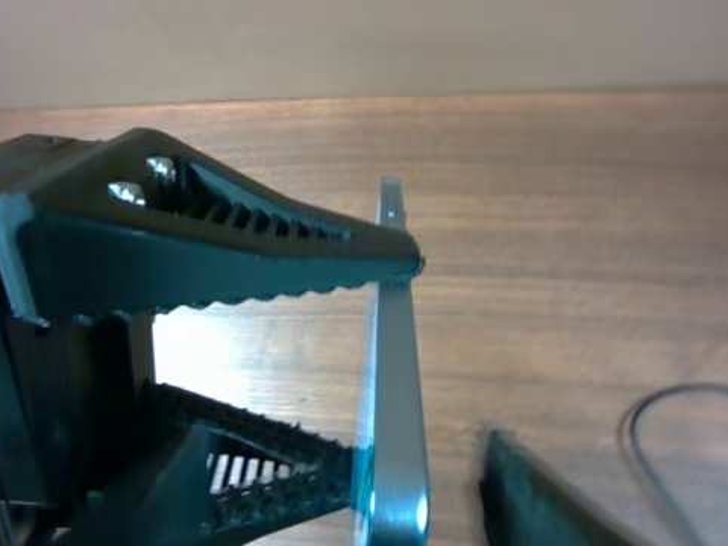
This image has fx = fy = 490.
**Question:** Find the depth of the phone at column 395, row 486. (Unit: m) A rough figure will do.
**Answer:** 0.07 metres

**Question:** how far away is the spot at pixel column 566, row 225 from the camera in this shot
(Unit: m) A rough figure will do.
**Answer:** 0.50 metres

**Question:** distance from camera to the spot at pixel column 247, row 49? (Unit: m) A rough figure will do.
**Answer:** 0.54 metres

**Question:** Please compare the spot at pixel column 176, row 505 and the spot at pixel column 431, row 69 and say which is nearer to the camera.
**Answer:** The spot at pixel column 176, row 505

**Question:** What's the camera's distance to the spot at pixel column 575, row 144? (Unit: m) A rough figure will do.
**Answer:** 0.54 metres

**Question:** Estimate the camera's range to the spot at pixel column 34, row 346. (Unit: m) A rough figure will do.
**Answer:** 0.09 metres

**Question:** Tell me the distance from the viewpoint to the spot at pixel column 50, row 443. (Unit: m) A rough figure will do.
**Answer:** 0.10 metres

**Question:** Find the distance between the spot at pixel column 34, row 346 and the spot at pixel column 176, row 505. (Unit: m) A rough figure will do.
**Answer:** 0.04 metres

